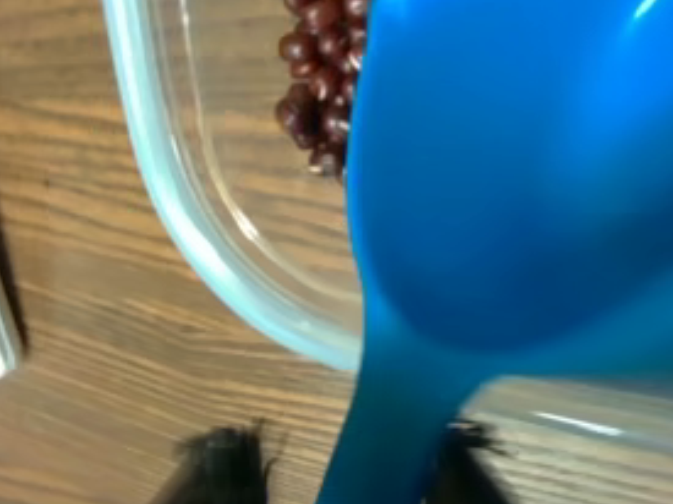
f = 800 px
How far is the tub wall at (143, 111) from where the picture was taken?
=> 5.2 inches.
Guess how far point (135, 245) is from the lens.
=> 10.2 inches.
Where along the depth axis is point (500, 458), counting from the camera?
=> 8.7 inches.
